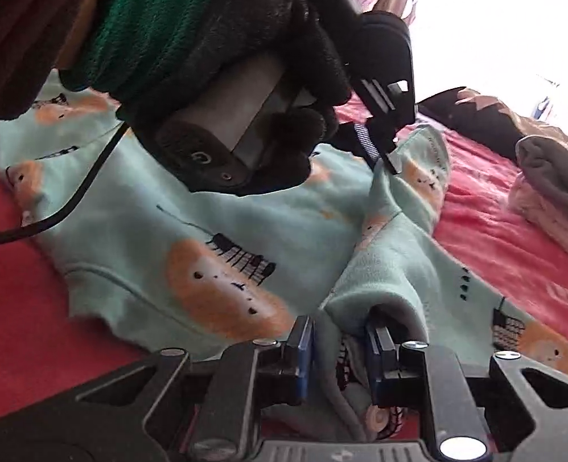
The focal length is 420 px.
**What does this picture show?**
It shows patterned fabric on a red surface being handled by dark gripping devices.

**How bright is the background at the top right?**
It is very bright and looks washed out.

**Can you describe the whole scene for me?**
A pale green fabric item with orange patches and black markings lies on a red surface, with part of it bunched up between the black jaws at the bottom of the photo. Another dark gripping device with a green band around it reaches in from the upper left and is close to a raised part of the fabric. A grey folded or rolled cloth and a dark item sit in the background on the right.

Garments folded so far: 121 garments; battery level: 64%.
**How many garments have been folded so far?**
So far, 121 garments have been folded.

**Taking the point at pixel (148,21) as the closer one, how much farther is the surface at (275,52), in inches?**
1.7 inches

